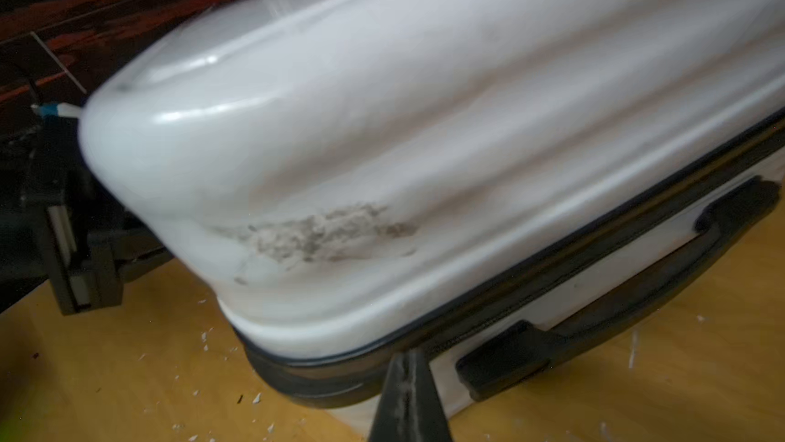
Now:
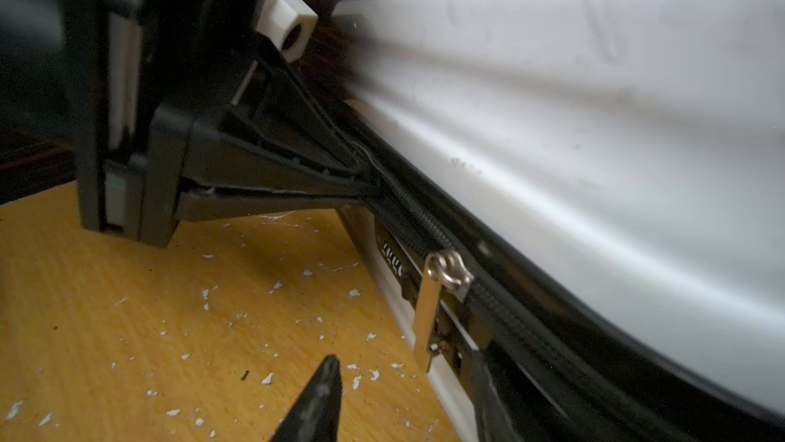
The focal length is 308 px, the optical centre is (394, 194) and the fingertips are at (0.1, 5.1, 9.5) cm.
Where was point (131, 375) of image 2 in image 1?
[159, 416]
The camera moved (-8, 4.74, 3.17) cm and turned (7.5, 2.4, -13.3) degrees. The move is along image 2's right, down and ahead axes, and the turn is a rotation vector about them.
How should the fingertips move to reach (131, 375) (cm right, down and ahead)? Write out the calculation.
Match in image 1: (159, 416)
Lens distortion: small, but non-square pixels can throw off triangulation
Estimated depth ≈ 20.4 cm
Right of the camera ≈ -17.5 cm
Down from the camera ≈ 11.2 cm
Offset = (right, down, depth) - fingertips = (-17.5, 11.2, 20.4) - (0.1, 5.1, 9.5) = (-17.6, 6.1, 10.9) cm
Between the fingers? no
